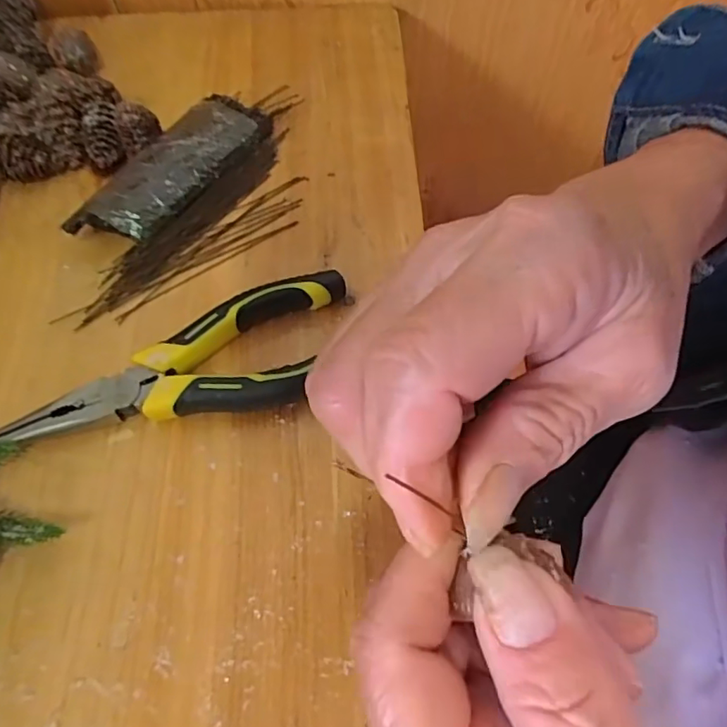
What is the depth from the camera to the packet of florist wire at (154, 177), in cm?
28.9
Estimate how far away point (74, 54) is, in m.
0.326
